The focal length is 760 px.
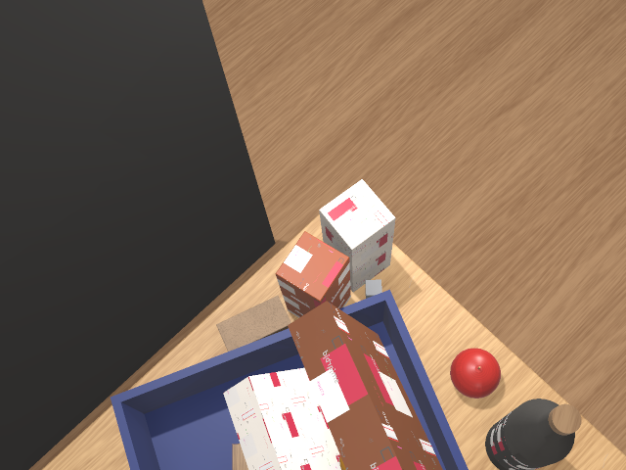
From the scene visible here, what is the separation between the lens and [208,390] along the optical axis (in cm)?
112.2

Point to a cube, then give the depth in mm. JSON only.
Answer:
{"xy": [373, 288], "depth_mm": 1141}

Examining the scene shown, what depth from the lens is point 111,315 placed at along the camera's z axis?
5.314 ft

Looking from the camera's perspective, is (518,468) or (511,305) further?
(511,305)

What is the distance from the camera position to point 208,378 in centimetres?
106.6

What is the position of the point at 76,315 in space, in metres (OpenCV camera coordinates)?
(-0.465, 0.159, 1.501)

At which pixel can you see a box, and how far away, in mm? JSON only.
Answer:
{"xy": [314, 276], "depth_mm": 983}

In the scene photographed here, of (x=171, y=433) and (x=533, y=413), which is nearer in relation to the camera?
(x=533, y=413)

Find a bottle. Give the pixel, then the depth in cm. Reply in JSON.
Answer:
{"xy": [533, 436], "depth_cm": 86.1}

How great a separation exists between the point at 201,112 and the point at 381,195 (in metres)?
0.871

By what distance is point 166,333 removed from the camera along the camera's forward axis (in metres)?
1.930

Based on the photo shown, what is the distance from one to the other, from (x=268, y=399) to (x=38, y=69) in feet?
1.667

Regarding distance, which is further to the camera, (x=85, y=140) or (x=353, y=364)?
(x=85, y=140)

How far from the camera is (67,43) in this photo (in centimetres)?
96.4

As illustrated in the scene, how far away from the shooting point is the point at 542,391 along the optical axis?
1097mm

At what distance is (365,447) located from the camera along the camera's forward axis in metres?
0.834

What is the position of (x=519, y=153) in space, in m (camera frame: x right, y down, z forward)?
(0.573, -0.226, 2.112)

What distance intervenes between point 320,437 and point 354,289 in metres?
0.242

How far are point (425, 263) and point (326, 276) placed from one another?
1071mm

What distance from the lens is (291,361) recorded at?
3.708 feet
